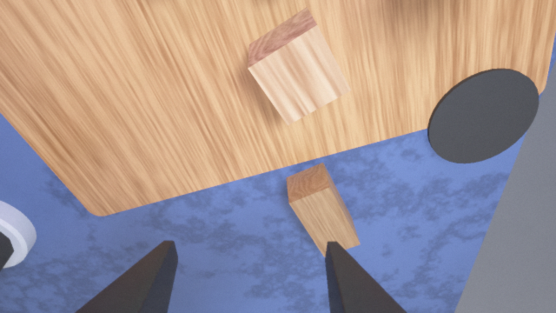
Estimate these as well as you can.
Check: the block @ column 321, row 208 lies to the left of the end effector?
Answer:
no
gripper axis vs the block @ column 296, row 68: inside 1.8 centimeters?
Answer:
no
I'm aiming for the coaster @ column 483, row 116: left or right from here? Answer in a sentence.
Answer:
The coaster @ column 483, row 116 is positioned to the gripper's right.
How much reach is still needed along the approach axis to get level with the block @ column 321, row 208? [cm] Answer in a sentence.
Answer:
The forward offset of the block @ column 321, row 208 from the gripper's fingertips along the gripper's axis is 12.9 centimeters.
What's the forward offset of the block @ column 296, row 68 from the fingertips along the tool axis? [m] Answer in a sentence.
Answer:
In the gripper's forward direction, the gap from the tips to the block @ column 296, row 68 measures 0.113 meters.
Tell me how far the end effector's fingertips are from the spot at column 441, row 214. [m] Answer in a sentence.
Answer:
The spot at column 441, row 214 is located 0.297 meters from the end effector's fingertips.
